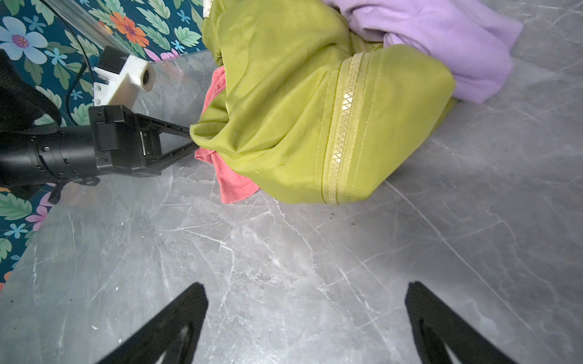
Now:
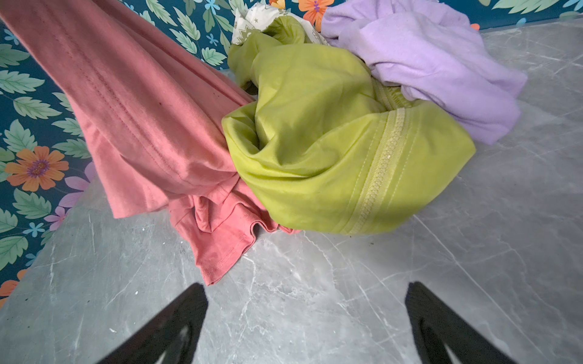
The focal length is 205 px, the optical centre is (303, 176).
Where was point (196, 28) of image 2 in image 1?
[165, 4]
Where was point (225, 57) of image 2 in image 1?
[200, 36]
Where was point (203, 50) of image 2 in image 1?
[176, 30]
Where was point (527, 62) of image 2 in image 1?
[522, 14]
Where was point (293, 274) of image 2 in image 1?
[272, 260]
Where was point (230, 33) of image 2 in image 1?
[200, 7]
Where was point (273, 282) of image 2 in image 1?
[252, 270]
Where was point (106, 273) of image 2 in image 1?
[87, 270]
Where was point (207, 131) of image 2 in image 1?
moved
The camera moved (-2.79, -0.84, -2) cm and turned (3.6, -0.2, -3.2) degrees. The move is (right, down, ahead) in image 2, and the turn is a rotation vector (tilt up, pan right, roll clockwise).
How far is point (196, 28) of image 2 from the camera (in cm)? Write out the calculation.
Same point in image 1: (165, 4)
Lens distortion: small, but non-square pixels can throw off triangulation
Depth: about 50.6 cm
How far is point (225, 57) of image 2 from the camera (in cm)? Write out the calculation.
Same point in image 1: (200, 36)
Lens distortion: small, but non-square pixels can throw off triangulation
Depth: about 55.5 cm
